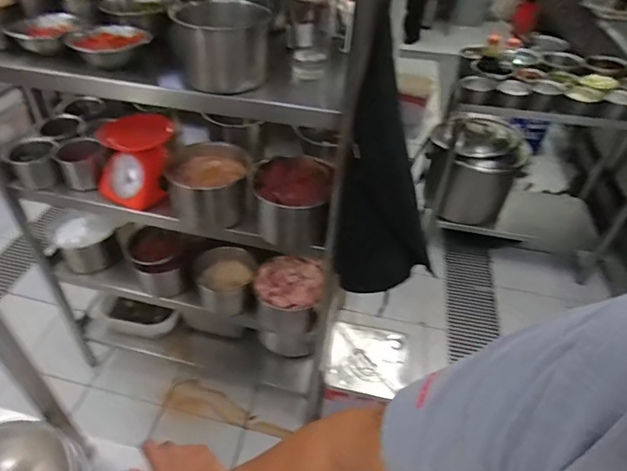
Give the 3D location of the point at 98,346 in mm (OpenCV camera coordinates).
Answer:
(-758, 392, 1472)

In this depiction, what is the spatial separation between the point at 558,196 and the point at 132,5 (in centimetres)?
196.1

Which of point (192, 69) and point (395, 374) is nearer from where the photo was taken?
point (192, 69)

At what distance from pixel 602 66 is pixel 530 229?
0.677 meters

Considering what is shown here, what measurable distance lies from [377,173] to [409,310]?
3.827 ft

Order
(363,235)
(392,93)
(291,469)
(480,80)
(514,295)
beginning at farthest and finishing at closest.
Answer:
(514,295), (480,80), (363,235), (392,93), (291,469)

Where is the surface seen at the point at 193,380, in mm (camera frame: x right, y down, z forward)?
(-435, 524, 1541)

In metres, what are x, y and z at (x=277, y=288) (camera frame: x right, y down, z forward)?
(-0.095, 0.136, 1.111)

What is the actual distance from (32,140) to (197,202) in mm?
477

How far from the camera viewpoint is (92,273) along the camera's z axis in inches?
48.98

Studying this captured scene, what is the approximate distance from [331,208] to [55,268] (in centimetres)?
92.1

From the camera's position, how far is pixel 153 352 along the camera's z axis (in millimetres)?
1447

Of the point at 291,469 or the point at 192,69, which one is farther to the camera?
the point at 192,69

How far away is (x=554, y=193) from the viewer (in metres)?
2.145

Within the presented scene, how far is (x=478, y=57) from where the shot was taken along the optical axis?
1693 mm

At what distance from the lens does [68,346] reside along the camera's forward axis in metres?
1.439

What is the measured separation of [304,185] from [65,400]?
121.4 centimetres

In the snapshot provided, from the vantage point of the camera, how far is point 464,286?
1.985 m

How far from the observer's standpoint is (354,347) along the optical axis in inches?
52.11

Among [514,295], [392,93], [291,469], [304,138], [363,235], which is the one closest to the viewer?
[291,469]

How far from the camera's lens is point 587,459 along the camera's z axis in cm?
18.9

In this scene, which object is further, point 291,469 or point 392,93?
point 392,93

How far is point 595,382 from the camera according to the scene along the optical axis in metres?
0.196
